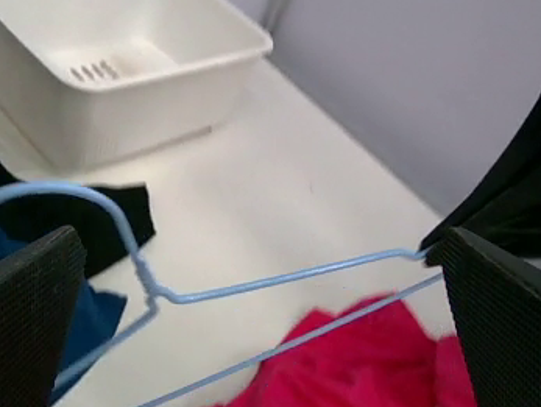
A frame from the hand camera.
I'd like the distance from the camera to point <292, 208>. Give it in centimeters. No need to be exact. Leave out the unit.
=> 88
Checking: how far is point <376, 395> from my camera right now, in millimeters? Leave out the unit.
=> 661
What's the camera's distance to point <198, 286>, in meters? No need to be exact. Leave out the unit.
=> 0.73
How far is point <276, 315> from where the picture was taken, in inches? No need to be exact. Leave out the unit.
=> 29
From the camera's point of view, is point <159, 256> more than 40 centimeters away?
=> yes
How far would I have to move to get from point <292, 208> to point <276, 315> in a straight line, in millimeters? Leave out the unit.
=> 195
